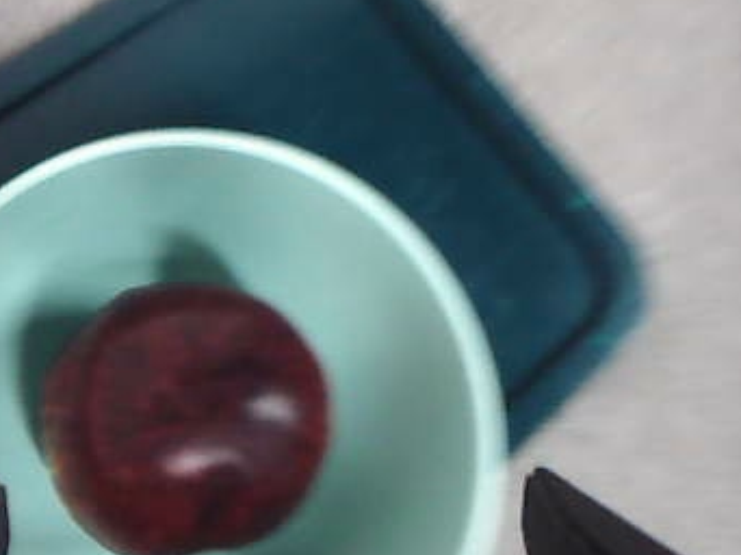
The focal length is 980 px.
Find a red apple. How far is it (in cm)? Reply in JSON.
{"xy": [183, 404], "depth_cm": 18.5}
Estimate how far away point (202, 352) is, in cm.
19.2
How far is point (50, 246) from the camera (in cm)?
21.6
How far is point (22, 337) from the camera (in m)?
0.233
